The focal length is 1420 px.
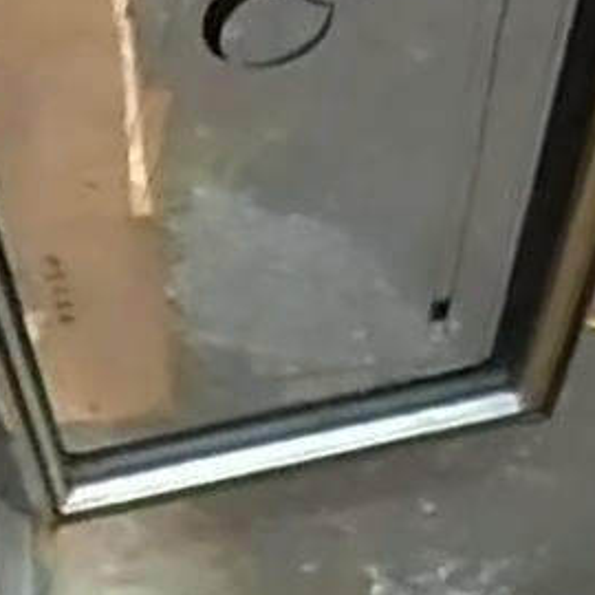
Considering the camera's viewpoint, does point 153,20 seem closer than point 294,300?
No

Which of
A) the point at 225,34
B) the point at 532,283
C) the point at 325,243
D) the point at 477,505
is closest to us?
the point at 225,34

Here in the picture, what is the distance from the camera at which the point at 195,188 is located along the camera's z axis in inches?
70.34

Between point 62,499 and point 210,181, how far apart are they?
527 mm

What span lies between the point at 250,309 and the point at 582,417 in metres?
0.41

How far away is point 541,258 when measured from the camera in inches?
56.59

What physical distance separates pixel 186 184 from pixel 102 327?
0.22 m

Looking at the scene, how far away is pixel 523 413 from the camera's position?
4.914 ft

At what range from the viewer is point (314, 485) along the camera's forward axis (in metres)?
1.57

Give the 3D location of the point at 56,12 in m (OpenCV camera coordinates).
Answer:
(-0.338, -0.399, 1.993)

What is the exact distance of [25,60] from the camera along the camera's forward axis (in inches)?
76.07

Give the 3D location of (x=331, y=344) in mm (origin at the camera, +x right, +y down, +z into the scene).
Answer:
(41, 58, 1735)

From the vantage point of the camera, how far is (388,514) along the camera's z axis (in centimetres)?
158.2

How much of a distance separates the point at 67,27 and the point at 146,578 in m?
0.82

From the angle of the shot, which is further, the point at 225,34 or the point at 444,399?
the point at 444,399

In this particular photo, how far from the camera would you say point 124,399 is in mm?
1665

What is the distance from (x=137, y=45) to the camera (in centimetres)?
187.3

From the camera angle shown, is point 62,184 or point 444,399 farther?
point 62,184

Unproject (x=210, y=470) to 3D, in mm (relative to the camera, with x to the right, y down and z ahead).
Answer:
(-89, 176, 1443)

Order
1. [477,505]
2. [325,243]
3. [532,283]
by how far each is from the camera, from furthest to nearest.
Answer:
[325,243] > [477,505] > [532,283]

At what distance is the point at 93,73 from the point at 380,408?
2.407 ft

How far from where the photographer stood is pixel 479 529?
1.59 metres

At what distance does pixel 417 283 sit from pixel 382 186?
128mm
